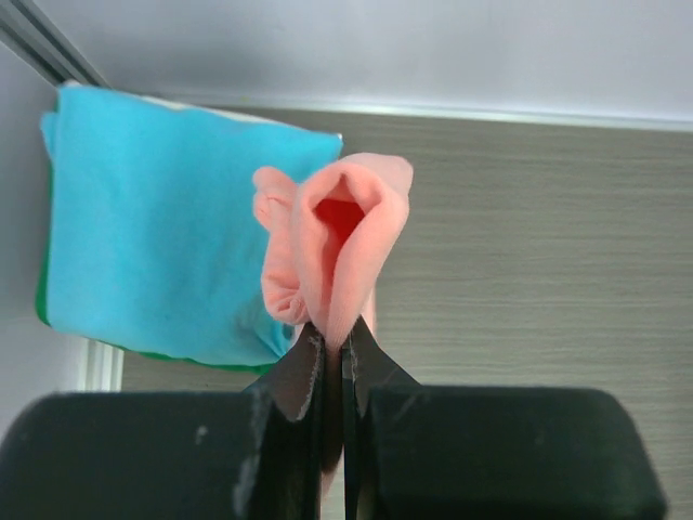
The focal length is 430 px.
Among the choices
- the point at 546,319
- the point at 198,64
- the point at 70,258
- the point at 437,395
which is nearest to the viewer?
the point at 437,395

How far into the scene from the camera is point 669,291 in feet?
1.58

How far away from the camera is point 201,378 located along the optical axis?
43.7 cm

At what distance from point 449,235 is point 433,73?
0.558ft

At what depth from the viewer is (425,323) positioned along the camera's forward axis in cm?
45.8

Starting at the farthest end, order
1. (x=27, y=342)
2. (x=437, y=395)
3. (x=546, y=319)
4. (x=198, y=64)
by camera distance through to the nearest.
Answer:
(x=546, y=319)
(x=198, y=64)
(x=27, y=342)
(x=437, y=395)

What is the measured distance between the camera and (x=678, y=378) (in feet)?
1.54

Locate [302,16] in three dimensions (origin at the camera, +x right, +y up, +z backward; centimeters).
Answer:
(-3.8, 20.6, -35.4)

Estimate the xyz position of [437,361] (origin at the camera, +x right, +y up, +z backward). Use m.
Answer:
(0.097, -0.106, -0.454)

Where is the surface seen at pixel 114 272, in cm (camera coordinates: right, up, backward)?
(-17.5, -0.8, -31.7)

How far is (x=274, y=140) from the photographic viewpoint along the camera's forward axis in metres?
0.34

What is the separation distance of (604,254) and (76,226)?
20.64 inches

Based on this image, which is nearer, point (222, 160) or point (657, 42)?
point (222, 160)

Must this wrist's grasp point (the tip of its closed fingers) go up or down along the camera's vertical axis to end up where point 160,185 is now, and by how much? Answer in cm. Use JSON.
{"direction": "up", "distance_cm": 7.7}

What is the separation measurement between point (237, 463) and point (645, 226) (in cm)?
58.4

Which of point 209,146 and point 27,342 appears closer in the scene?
point 209,146

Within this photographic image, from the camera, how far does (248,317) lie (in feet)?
1.09

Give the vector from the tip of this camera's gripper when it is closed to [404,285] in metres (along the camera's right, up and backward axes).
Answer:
(0.065, -0.007, -0.312)

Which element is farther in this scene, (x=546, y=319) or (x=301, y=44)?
(x=546, y=319)

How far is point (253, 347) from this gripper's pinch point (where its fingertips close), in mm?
209

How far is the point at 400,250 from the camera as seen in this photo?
46.6cm

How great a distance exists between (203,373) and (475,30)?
415 mm

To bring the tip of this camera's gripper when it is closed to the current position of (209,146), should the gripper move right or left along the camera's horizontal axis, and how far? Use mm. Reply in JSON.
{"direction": "left", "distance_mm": 104}

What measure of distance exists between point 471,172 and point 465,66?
4.56 inches

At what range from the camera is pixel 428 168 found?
0.48 metres

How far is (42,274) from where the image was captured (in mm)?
363

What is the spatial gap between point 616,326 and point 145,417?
54.7cm
